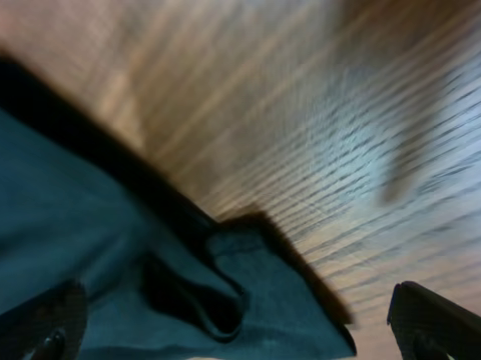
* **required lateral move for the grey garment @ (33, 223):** left
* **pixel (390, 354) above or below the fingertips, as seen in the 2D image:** below
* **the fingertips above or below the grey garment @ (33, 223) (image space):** below
